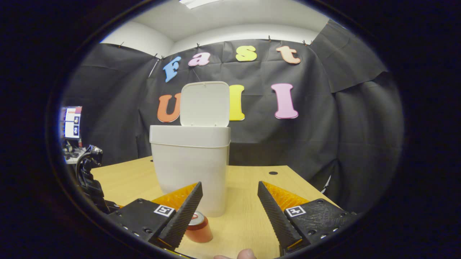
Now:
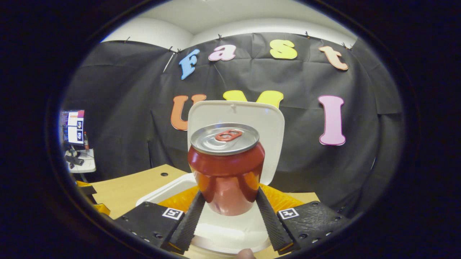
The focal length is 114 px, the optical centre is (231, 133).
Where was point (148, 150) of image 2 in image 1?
[136, 145]
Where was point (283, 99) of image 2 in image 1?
[244, 89]
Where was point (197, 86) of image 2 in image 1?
[179, 86]
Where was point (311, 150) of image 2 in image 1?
[270, 123]
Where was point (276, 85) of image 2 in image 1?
[239, 80]
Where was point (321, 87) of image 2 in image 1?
[274, 79]
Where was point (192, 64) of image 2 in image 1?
[174, 69]
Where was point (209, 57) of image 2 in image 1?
[189, 63]
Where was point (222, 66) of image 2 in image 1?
[199, 70]
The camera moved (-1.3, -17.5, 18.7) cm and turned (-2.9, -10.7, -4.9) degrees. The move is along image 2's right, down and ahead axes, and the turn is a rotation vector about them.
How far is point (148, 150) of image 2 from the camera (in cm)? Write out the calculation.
Match in image 1: (136, 145)
Lens distortion: too large to triangulate
Depth by eye ≈ 91.8 cm
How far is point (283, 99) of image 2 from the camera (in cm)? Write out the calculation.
Match in image 1: (244, 89)
Lens distortion: too large to triangulate
Depth by eye ≈ 54.5 cm
